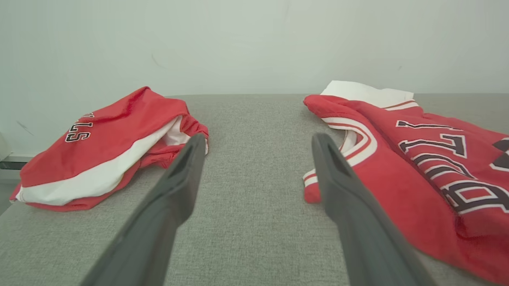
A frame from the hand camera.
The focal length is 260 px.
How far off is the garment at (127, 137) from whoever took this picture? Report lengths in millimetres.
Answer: The depth is 296 millimetres.
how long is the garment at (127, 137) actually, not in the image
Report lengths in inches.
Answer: I make the garment at (127, 137) about 8.1 inches.
